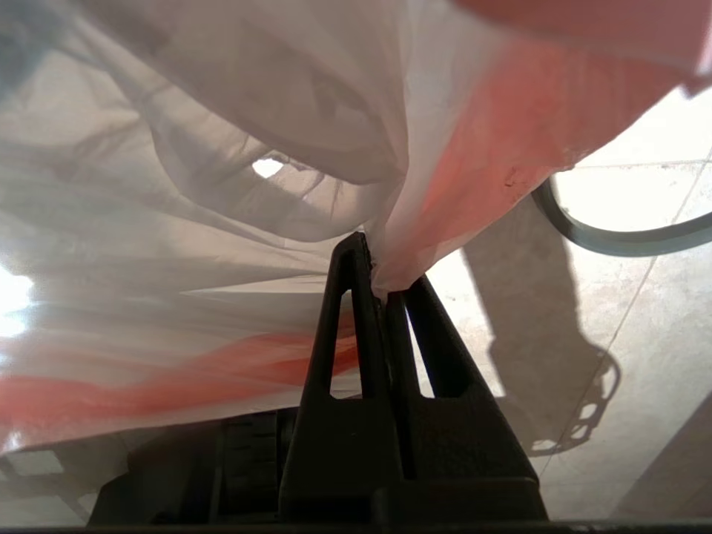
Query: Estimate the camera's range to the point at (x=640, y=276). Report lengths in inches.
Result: 18.8 in, roughly.
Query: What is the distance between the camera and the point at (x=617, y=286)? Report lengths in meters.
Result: Approximately 0.485 m.
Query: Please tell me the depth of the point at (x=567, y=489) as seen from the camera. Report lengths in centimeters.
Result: Maybe 79.8 cm.
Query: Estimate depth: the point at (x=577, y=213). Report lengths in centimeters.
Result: It's 41.8 cm away.
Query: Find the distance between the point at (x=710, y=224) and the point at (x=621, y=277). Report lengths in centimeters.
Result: I'd say 8.5 cm.
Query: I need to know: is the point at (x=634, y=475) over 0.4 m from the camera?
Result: yes
